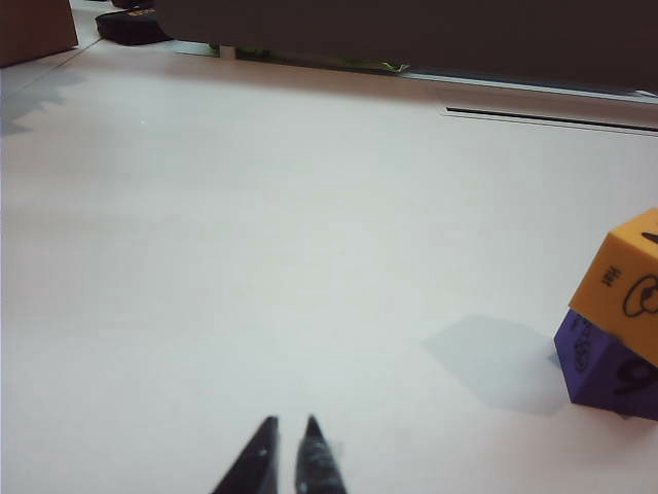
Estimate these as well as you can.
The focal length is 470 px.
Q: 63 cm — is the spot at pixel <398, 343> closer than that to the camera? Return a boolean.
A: true
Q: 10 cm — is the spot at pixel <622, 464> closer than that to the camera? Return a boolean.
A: false
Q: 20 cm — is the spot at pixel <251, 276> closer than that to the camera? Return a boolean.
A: false
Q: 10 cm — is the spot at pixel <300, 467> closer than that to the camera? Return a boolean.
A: false
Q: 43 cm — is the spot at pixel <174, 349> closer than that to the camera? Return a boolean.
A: true
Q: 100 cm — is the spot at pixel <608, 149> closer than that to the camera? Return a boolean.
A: true
